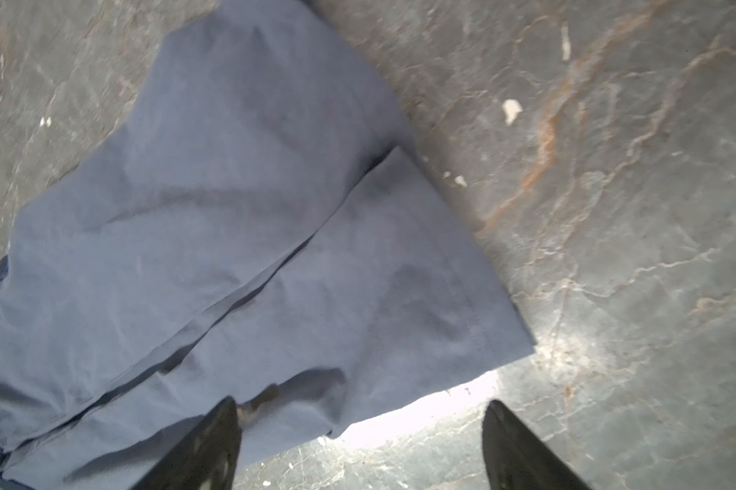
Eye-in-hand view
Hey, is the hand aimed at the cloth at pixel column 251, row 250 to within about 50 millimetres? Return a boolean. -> false
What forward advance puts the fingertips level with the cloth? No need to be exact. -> about 109 millimetres
